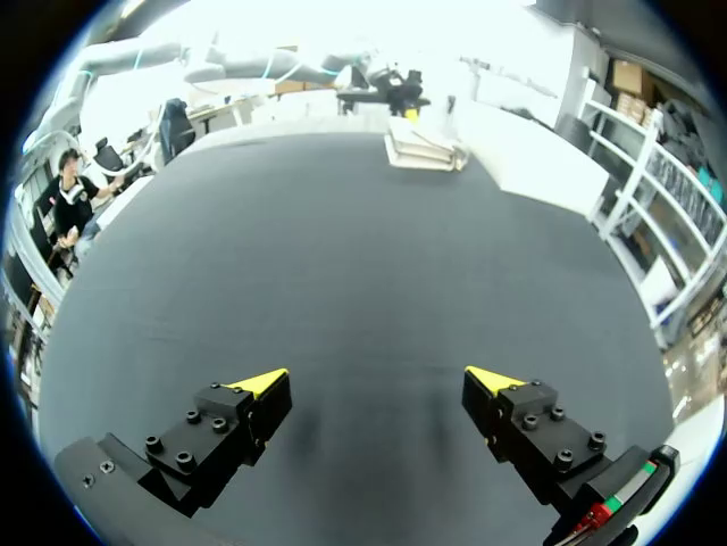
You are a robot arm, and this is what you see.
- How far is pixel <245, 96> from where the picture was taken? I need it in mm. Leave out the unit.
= 1660
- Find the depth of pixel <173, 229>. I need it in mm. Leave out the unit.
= 300
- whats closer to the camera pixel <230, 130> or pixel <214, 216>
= pixel <214, 216>
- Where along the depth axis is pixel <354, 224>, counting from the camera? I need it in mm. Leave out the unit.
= 318
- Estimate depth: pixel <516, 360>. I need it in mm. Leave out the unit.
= 207
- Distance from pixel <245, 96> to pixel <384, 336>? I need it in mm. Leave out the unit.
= 2798
